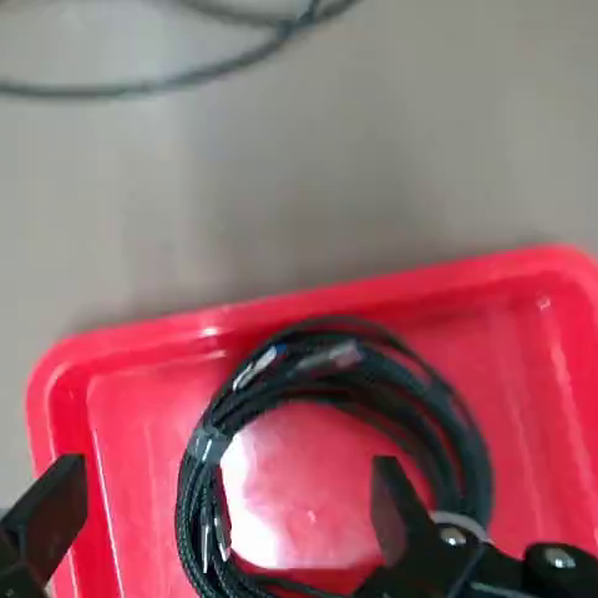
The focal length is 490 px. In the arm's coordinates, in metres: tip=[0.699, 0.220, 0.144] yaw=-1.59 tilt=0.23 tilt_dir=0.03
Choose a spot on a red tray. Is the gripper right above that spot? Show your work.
Red tray: pixel (523, 329)
Where the gripper would land: (249, 418)
Offset right in the picture ~ 0.165 m
Offset up in the picture ~ 0.049 m
Picture right, in the arm's axes = (cos(yaw), sin(yaw)) = (cos(-1.59), sin(-1.59)) = (-0.019, -1.000)
Picture up, in the arm's axes = (-sin(yaw), cos(yaw)) = (1.000, -0.019)
Move = offset right * picture right + offset up * picture up = 0.165 * (-0.019, -1.000) + 0.049 * (1.000, -0.019) = (0.046, -0.166) m
Goal = tip + move = (0.699, 0.220) + (0.046, -0.166) = (0.745, 0.054) m
Length of the move = sqrt(0.046**2 + (-0.166)**2) = 0.172 m
Lined up (within 0.02 m)? 0.172 >= 0.02, so no
